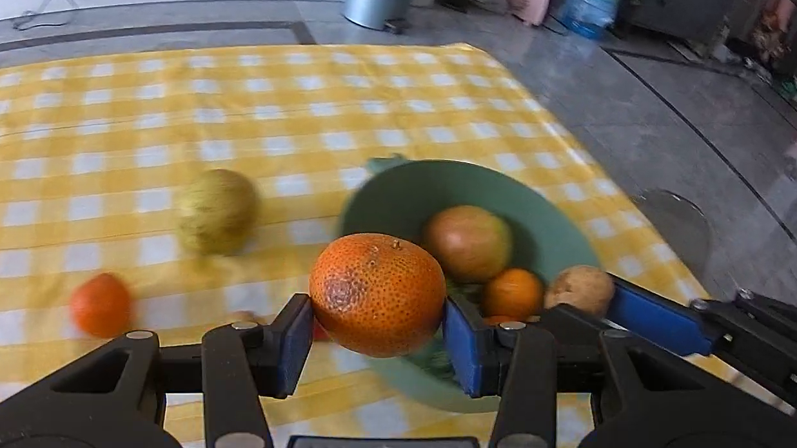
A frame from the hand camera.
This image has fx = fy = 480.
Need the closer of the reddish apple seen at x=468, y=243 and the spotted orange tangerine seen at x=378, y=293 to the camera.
the spotted orange tangerine
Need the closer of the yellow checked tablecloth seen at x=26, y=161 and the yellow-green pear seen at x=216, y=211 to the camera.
the yellow-green pear
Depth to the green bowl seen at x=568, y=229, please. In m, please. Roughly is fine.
0.35 meters
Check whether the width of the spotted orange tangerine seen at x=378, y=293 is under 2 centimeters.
no
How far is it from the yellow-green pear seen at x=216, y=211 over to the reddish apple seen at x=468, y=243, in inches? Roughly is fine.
7 inches
